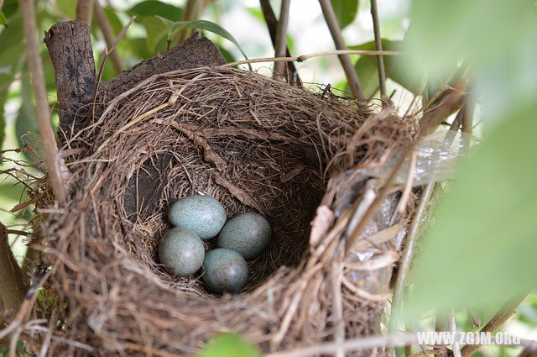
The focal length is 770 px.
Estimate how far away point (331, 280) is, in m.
0.31
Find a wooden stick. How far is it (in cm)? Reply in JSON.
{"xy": [309, 56], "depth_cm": 36.9}
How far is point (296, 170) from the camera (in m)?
0.42
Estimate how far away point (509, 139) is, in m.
0.20
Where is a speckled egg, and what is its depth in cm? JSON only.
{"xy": [198, 215], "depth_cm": 41.9}
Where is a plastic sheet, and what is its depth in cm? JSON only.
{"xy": [428, 159], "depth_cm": 34.1}
